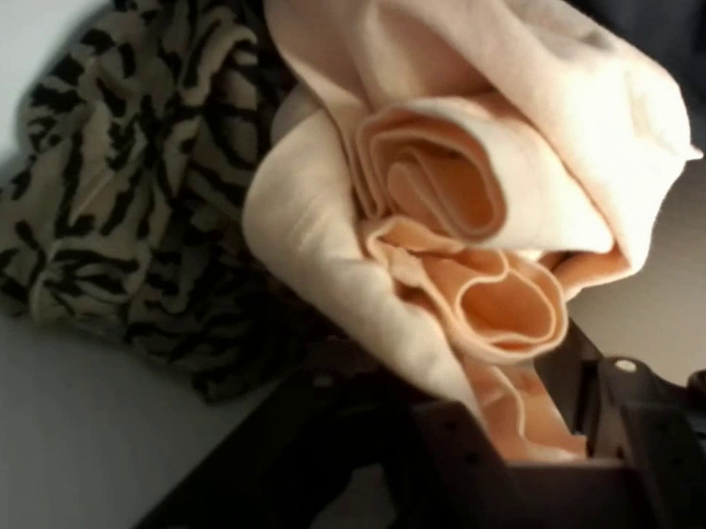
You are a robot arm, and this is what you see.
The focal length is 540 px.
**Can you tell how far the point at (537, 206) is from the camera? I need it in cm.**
The depth is 11.3 cm.

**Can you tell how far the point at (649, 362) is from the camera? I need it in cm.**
The depth is 23.7 cm.

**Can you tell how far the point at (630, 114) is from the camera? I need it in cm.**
The depth is 12.5 cm.

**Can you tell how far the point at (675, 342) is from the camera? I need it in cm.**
The depth is 23.0 cm.

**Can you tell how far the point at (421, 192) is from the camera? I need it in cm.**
The depth is 11.5 cm.

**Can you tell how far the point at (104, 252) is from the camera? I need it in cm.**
The depth is 16.2 cm.

